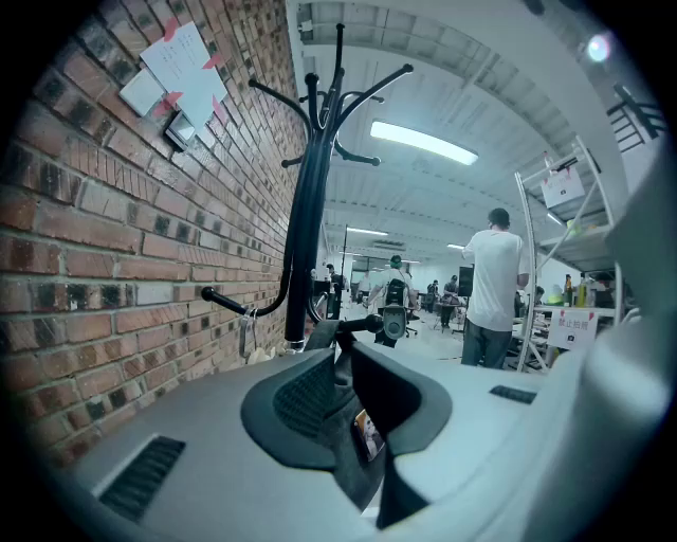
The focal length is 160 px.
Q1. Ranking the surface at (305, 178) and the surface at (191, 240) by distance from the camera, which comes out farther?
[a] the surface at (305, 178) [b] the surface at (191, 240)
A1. b

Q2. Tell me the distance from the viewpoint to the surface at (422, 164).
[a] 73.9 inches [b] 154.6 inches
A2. a

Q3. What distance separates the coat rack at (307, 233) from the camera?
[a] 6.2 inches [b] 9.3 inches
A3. b

